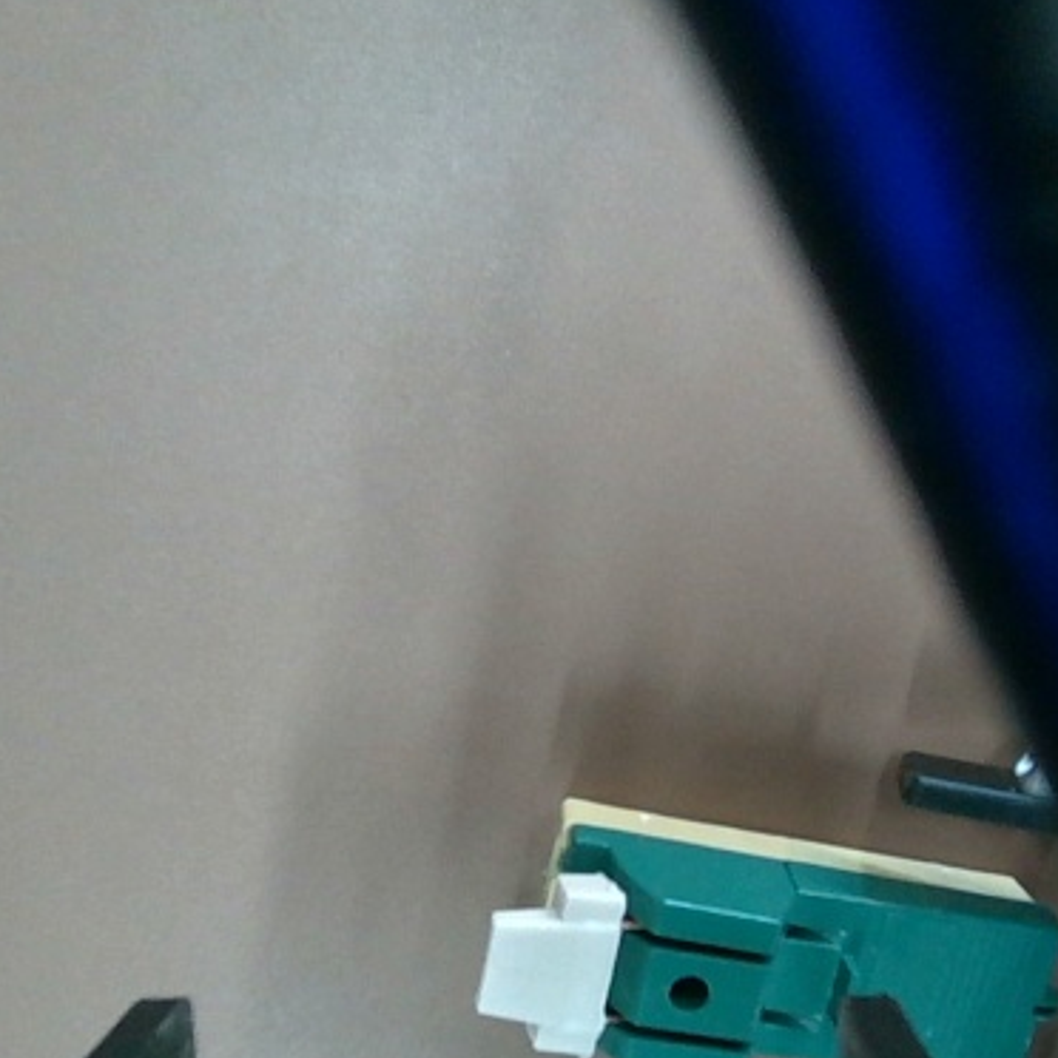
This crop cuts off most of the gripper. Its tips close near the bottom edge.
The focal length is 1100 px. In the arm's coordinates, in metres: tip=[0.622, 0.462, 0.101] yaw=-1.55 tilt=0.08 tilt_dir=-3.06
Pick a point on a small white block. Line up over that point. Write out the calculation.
Small white block: pixel (547, 965)
Where the gripper would land: (538, 785)
Gap right in the image ≈ 0.003 m
Gap up in the image ≈ -0.022 m
Image right, in the arm's axes = (cos(yaw), sin(yaw)) = (cos(-1.55), sin(-1.55)) = (0.021, -1.000)
Image up, in the arm's axes = (-sin(yaw), cos(yaw)) = (1.000, 0.021)
Move = gap right × image right + gap up × image up = 0.003 × (0.021, -1.000) + (-0.022) × (1.000, 0.021) = (-0.022, -0.003) m
Goal = tip + move = (0.622, 0.462) + (-0.022, -0.003) = (0.600, 0.459) m
Length of the move = √((-0.022)² + (-0.003)²) = 0.022 m
Lined up before moving (within 0.02 m)? 0.022 ≥ 0.02, so no
